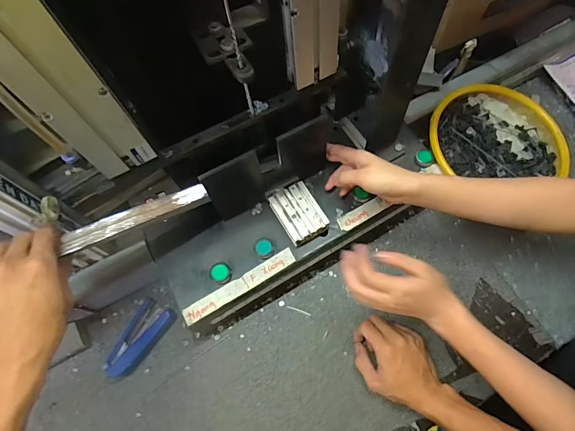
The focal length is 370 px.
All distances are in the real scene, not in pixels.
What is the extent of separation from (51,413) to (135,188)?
33.2 centimetres

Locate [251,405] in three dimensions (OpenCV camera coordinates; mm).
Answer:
(-51, 275, 536)

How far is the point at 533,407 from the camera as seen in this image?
41.1 centimetres

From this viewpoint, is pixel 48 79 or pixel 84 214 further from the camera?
pixel 84 214

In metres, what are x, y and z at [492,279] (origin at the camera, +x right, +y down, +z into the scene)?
(0.332, 0.103, 0.566)

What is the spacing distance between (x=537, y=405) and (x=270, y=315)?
368mm

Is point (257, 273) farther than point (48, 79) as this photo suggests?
Yes

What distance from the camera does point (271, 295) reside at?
592 mm

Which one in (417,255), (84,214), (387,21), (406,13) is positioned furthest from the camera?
(417,255)

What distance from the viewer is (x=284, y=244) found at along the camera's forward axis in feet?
1.78

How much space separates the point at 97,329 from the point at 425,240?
53.9 cm

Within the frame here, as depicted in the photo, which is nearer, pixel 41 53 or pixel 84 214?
pixel 41 53

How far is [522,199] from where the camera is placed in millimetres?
462

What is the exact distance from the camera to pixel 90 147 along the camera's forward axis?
352mm

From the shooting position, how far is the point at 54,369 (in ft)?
1.83

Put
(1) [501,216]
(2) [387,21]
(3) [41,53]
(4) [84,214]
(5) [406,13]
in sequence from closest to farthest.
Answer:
(3) [41,53], (5) [406,13], (2) [387,21], (1) [501,216], (4) [84,214]

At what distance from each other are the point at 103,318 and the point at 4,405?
281 millimetres

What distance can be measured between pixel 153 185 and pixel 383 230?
38.0 cm

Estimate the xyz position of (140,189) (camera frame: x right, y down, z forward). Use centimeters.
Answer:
(-22.1, -3.9, 57.9)

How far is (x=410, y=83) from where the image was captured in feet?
1.49

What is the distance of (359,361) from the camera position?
20.45 inches

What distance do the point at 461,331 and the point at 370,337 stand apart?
12.5cm

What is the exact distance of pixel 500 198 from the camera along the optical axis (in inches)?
18.47
